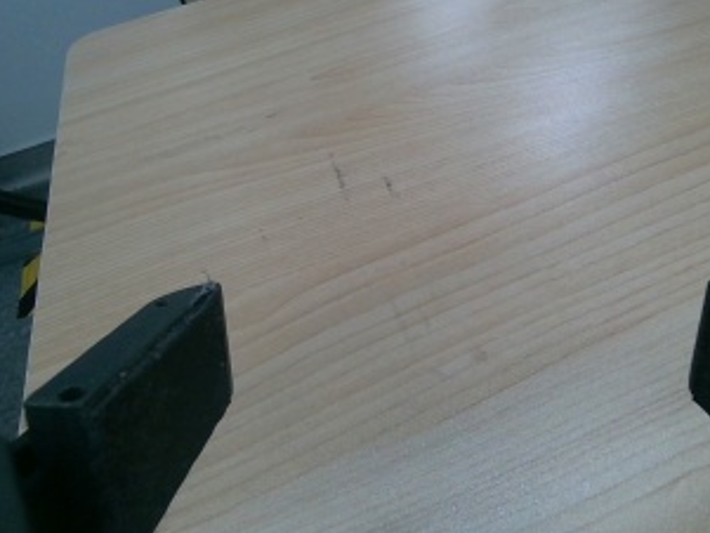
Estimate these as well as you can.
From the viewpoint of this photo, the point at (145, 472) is seven centimetres away.
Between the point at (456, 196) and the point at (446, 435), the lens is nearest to the point at (446, 435).
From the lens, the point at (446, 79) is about thirty centimetres away.
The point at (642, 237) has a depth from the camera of twenty centimetres.
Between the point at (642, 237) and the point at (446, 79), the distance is fifteen centimetres.
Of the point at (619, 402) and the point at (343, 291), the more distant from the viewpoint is the point at (343, 291).
